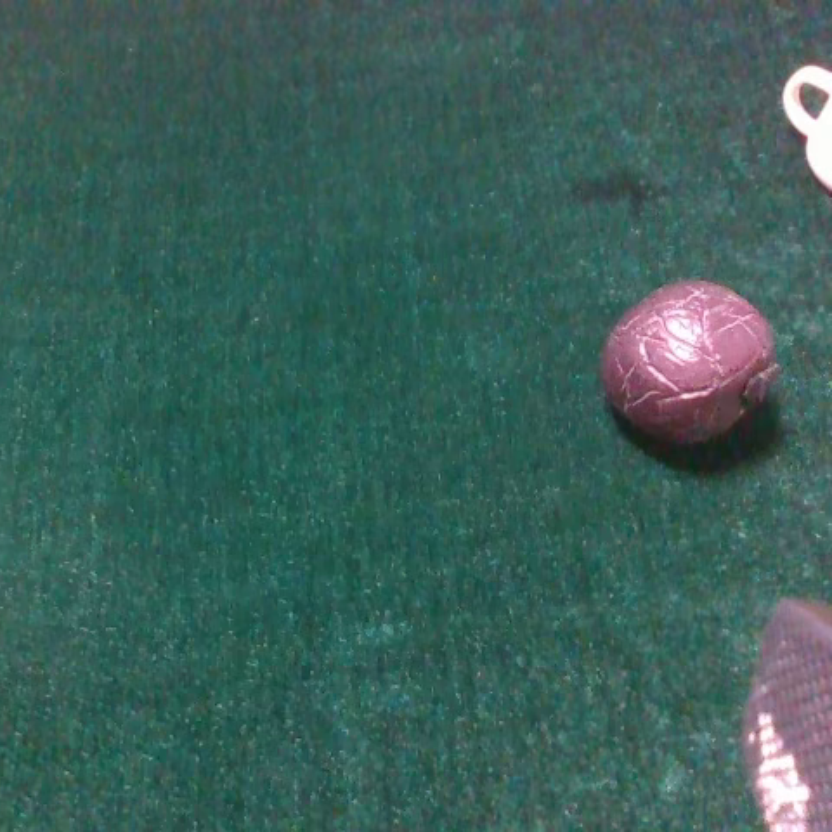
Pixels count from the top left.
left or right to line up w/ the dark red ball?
right
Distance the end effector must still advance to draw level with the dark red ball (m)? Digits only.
0.254
